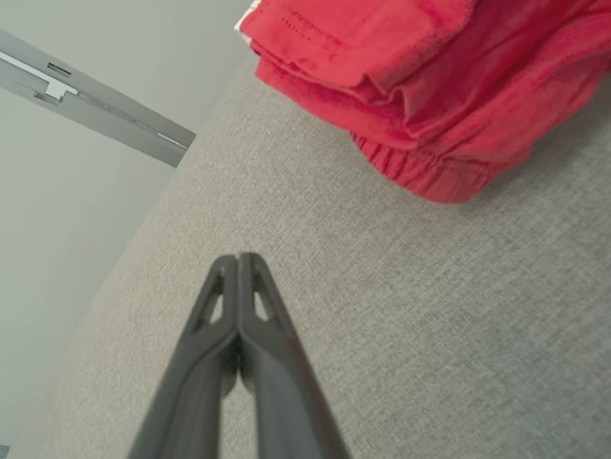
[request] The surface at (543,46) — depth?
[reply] 5.1 in
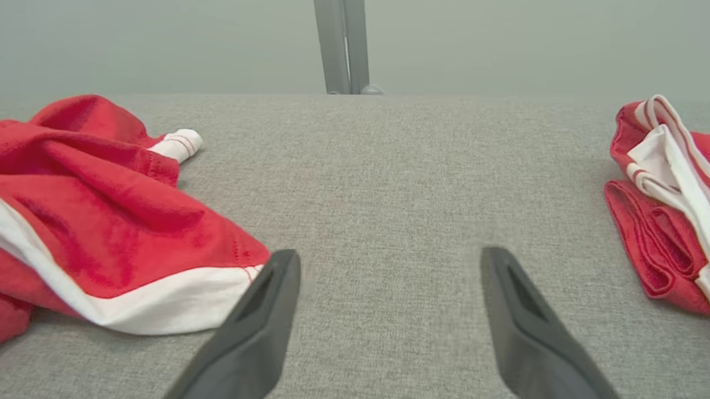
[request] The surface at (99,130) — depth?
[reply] 11.0 in
